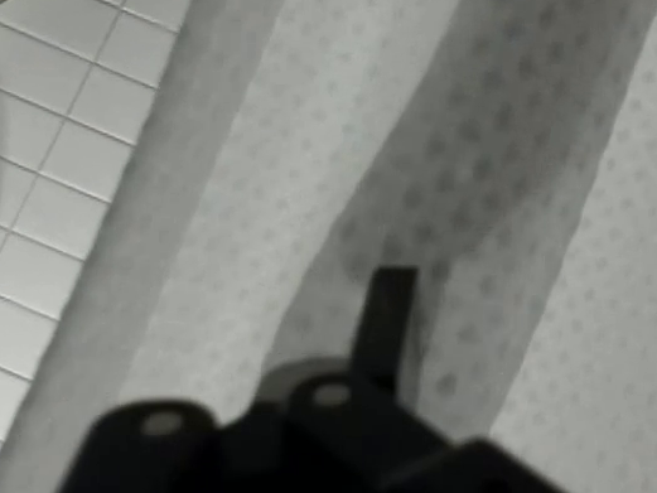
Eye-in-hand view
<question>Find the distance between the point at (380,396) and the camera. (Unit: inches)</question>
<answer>4.6 inches</answer>
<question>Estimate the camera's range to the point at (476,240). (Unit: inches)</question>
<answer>6.1 inches</answer>
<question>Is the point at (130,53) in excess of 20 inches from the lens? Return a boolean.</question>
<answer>true</answer>
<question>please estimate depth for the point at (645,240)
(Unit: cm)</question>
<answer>21.1 centimeters</answer>
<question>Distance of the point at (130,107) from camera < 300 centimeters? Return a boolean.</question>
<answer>true</answer>
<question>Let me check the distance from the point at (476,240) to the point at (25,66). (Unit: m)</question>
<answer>1.133 meters</answer>
